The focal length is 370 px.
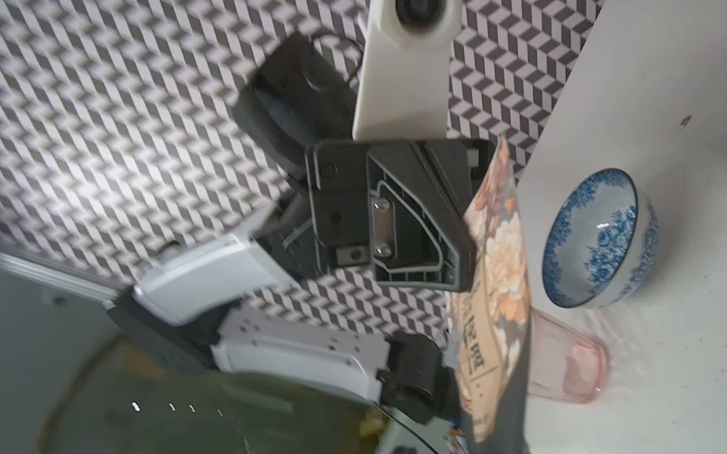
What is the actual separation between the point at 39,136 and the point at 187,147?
9.65 inches

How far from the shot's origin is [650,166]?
293 millimetres

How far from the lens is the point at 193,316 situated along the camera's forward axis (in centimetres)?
42.0

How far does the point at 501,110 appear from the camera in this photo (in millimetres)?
630

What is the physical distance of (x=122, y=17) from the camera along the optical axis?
0.672 m

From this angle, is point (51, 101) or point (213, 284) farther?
point (51, 101)

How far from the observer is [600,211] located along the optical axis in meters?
0.310

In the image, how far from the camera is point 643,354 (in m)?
0.236

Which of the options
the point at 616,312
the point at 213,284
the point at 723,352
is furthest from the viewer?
the point at 213,284

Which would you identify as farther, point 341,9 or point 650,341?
point 341,9

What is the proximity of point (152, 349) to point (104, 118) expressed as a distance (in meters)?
0.474

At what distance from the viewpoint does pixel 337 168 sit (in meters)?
0.190

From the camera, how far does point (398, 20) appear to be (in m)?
0.170

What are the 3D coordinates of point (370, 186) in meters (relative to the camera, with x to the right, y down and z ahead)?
(0.006, -0.018, 0.186)

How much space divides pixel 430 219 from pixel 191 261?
29.6cm

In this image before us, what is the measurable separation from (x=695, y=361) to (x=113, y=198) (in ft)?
2.911

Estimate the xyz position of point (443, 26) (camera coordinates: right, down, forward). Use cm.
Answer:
(3.9, -8.7, 17.0)
